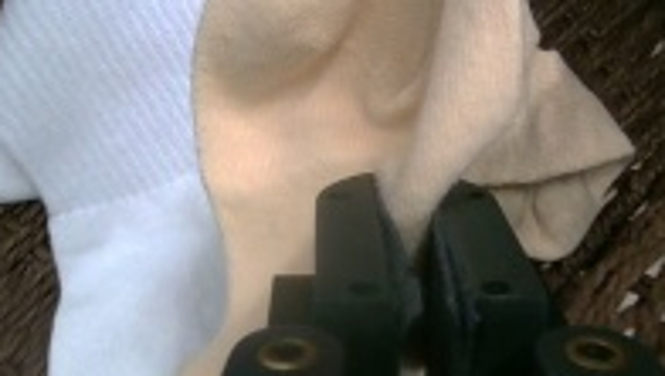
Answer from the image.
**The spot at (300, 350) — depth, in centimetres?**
7.2 cm

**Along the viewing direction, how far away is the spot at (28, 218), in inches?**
8.2 in

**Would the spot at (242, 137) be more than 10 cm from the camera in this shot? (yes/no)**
yes

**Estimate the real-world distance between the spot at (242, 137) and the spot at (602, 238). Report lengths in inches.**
6.3 in

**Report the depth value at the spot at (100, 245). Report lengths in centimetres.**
20.0 cm

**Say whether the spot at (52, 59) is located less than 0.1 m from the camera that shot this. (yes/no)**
no

